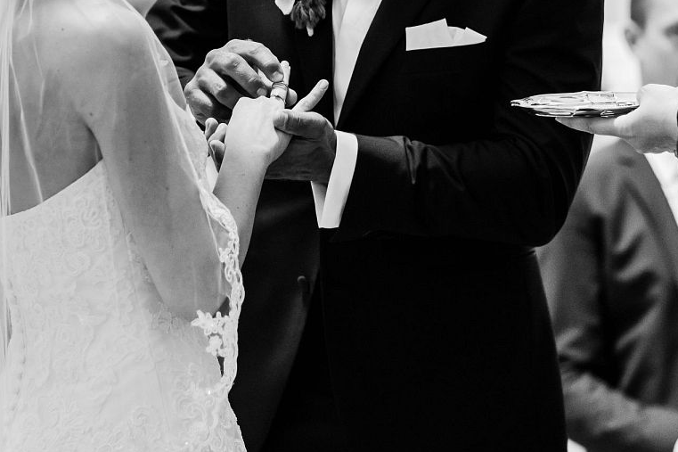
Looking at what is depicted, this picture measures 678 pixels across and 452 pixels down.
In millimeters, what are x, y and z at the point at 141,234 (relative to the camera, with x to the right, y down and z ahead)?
(-268, 11, 2353)

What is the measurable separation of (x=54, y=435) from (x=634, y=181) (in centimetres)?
201

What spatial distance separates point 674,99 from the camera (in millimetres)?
2657

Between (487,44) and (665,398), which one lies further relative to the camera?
(665,398)

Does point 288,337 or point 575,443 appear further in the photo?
point 575,443

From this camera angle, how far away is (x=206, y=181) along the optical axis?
246cm

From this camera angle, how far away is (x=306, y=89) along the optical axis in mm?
2899

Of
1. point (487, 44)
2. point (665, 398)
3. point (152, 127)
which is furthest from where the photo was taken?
point (665, 398)

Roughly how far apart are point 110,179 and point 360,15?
27.7 inches

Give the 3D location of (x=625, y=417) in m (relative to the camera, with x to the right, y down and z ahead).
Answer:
(0.64, 0.43, 3.94)

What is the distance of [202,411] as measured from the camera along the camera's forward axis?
8.04 feet

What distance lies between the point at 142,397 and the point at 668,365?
192 cm

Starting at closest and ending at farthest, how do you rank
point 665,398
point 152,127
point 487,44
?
1. point 152,127
2. point 487,44
3. point 665,398

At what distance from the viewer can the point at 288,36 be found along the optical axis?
2.89 metres

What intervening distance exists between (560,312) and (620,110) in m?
1.43

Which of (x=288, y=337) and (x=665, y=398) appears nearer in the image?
(x=288, y=337)

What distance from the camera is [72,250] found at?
236 centimetres

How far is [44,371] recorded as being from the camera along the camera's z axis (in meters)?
2.41

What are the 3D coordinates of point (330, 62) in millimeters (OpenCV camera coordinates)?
(-15, -272, 2891)

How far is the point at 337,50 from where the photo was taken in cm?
290

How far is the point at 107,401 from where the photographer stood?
2.39 meters

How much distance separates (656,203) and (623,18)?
532 centimetres

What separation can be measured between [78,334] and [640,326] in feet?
6.34
